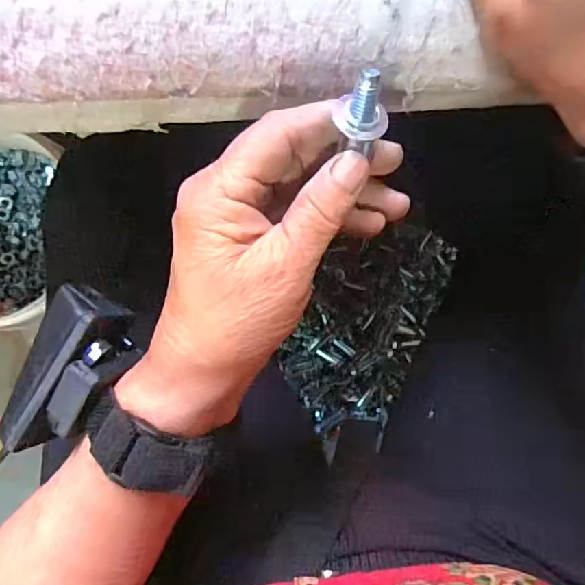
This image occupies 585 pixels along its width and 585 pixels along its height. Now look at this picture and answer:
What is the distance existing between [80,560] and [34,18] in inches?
8.72

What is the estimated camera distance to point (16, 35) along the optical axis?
20.0 centimetres

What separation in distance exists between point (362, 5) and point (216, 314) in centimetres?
15.4

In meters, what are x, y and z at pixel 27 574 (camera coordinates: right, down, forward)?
(-0.108, 0.114, 0.204)

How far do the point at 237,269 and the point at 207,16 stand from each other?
0.381 feet

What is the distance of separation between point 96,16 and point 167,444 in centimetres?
17.7

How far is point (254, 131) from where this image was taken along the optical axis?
184mm

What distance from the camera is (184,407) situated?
0.632ft

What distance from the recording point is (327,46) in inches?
8.61

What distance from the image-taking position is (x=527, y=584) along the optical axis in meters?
0.250

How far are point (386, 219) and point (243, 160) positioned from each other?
0.235ft

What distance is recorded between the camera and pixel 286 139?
0.607ft

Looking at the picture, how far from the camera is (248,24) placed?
21.2cm

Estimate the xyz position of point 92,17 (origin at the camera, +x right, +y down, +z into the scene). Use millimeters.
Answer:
(-84, -115, 203)

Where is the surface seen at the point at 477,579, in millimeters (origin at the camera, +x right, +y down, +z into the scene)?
(92, 143, 253)

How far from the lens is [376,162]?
0.675ft

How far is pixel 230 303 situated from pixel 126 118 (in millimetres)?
124

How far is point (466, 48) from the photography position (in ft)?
0.749
